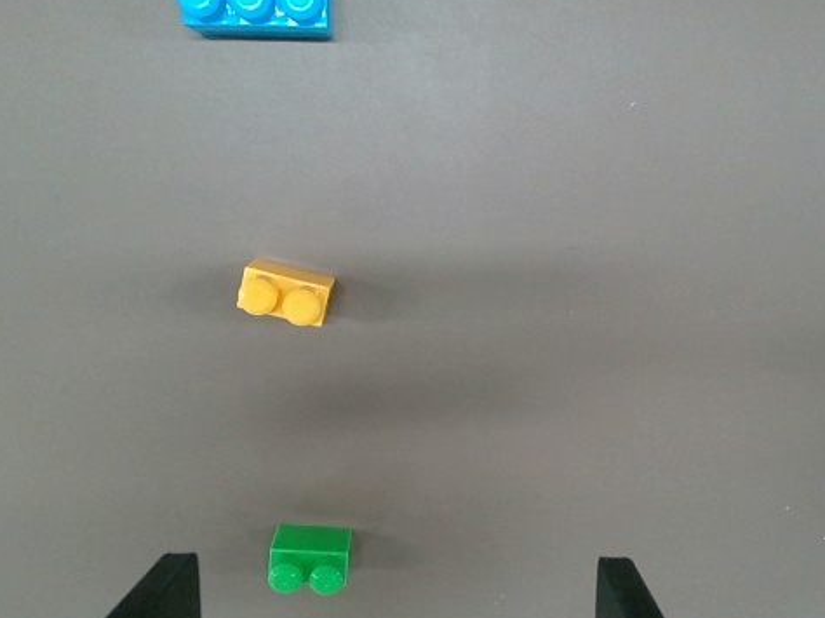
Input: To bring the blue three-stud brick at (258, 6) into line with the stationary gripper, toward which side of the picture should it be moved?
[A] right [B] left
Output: A
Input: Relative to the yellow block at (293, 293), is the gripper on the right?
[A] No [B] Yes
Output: B
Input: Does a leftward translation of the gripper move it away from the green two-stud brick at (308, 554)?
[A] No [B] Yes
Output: A
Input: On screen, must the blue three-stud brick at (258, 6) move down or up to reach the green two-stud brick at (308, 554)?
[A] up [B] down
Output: B
